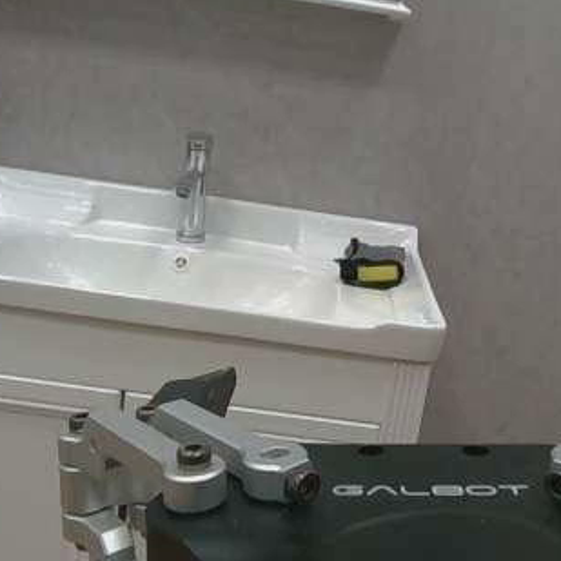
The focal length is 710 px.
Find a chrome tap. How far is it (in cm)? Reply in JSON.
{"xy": [200, 142], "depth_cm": 120.0}
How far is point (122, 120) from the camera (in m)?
1.280
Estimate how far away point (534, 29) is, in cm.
127.3
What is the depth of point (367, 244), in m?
1.251
